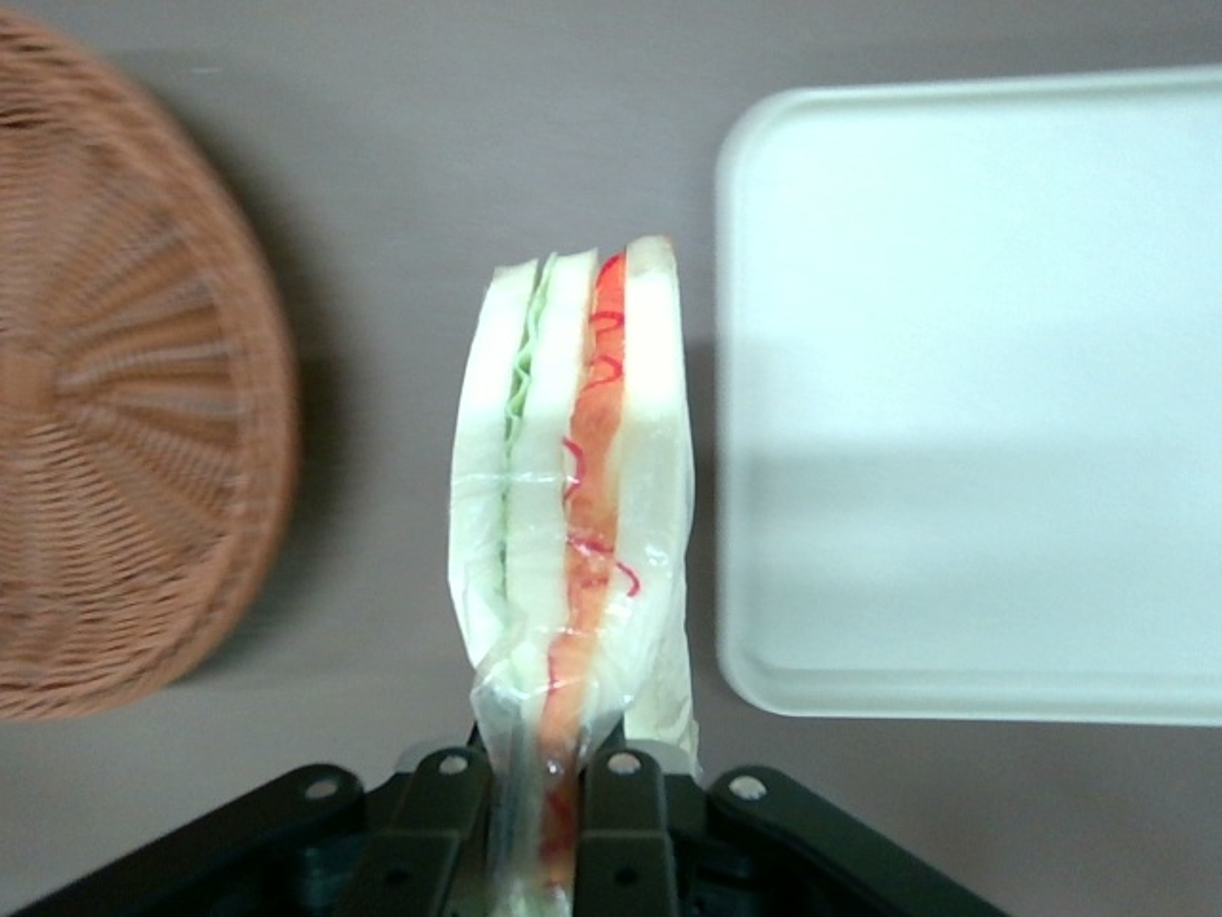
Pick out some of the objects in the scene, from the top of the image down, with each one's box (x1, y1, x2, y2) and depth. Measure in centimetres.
- brown wicker basket: [0, 11, 296, 718], 33.2 cm
- white plastic tray: [718, 69, 1222, 722], 30.6 cm

